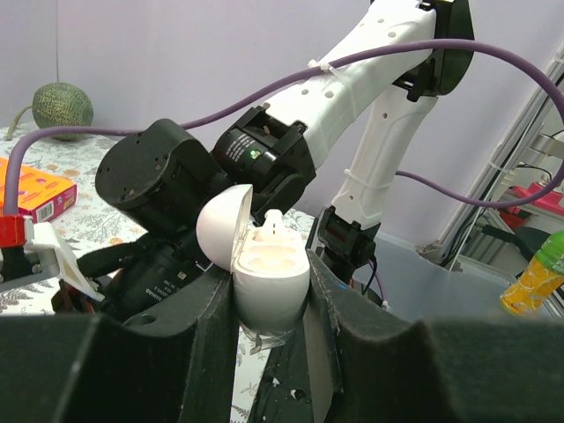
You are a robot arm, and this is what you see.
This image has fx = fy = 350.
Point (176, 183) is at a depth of 22 cm.
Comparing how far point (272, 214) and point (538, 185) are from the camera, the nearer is point (272, 214).
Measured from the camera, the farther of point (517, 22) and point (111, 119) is point (111, 119).
